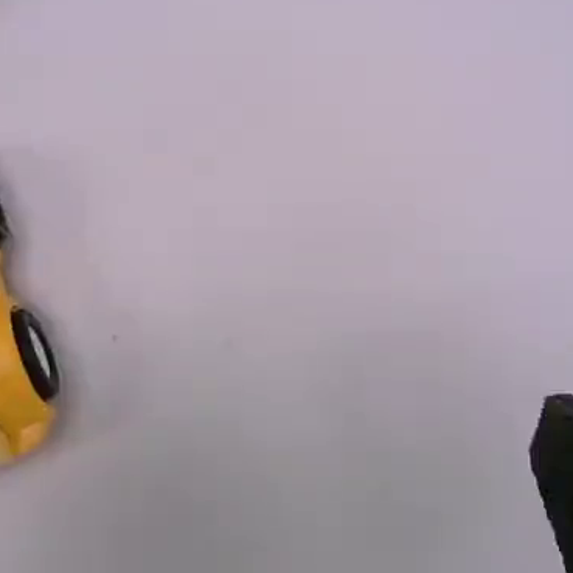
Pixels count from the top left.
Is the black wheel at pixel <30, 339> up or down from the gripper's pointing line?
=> Down
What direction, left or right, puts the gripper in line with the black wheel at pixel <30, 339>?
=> Left
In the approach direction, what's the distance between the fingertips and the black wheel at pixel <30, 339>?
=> 62 millimeters
